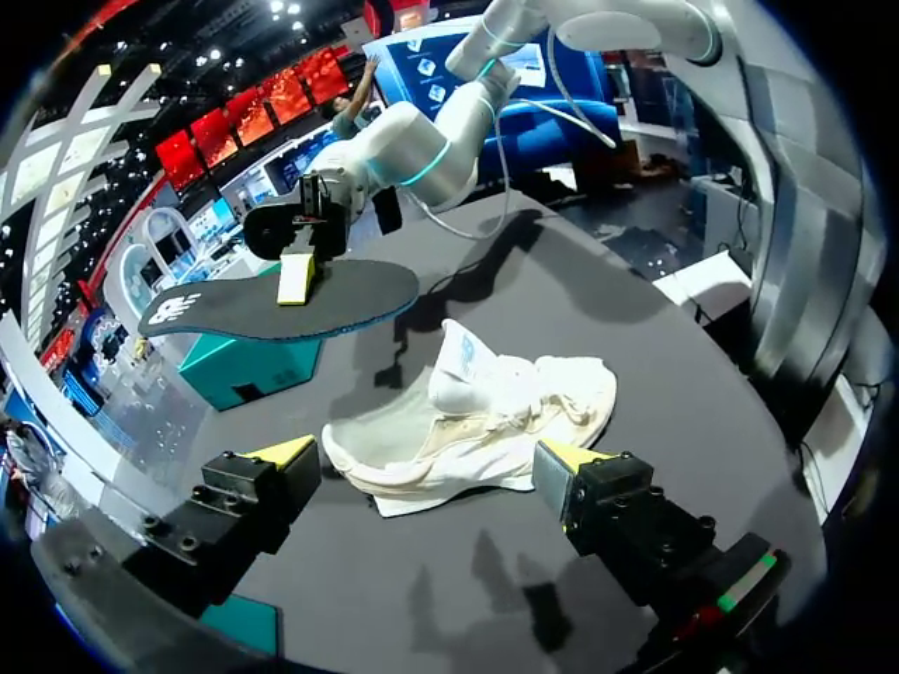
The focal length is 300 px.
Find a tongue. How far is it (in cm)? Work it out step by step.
Pixel: (457, 389)
Opposite edges: (455, 415), (473, 334)
Apparent size = √((473 - 455)² + (415 - 334)²) = 83 px
Physical size ≈ 6.0 cm
Distance = focal length × physical size / apparent size = 300 × 6.0 / 83 = 21.7 cm
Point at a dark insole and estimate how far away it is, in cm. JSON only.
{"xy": [357, 294], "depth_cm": 20.6}
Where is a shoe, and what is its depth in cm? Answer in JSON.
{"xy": [467, 427], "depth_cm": 22.0}
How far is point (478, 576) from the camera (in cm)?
20.2
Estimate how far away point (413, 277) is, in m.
0.227
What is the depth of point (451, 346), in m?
0.200
